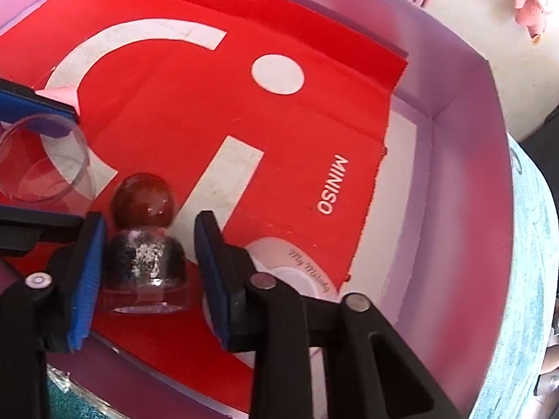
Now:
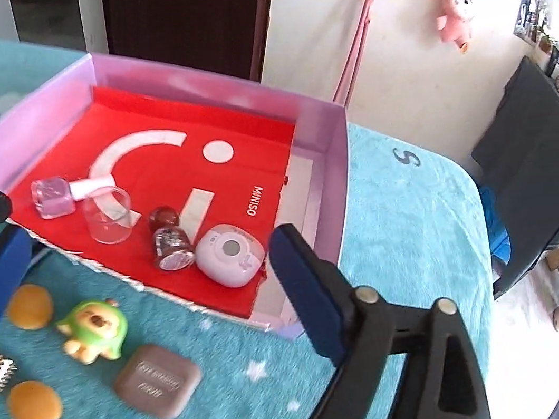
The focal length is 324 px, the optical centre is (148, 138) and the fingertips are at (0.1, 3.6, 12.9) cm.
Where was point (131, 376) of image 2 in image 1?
out of view
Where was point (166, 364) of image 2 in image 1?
out of view
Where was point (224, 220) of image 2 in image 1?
[275, 215]
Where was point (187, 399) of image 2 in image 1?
out of view
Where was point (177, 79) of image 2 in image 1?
out of view
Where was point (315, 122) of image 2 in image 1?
[420, 64]
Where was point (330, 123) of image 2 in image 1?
[441, 73]
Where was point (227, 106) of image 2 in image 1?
[299, 0]
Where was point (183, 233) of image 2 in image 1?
[176, 247]
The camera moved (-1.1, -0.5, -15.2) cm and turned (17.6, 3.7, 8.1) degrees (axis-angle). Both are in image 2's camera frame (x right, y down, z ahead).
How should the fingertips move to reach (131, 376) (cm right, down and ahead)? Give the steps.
Same point in image 1: out of view, so can't triangulate
Depth: about 16.7 cm
Right of the camera: about -1.1 cm
Down from the camera: about 15.3 cm
From the fingertips = (right, down, depth) - fingertips = (-1.1, 15.3, 16.7) - (0.1, 3.6, 12.9) = (-1.2, 11.7, 3.8) cm
Between the fingers? no
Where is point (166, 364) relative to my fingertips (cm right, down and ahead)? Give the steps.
Same point in image 1: out of view, so can't triangulate
Depth: about 17.2 cm
Right of the camera: about 1.2 cm
Down from the camera: about 14.6 cm
From the fingertips = (right, down, depth) - fingertips = (1.2, 14.6, 17.2) - (0.1, 3.6, 12.9) = (1.1, 11.0, 4.3) cm
Between the fingers? no
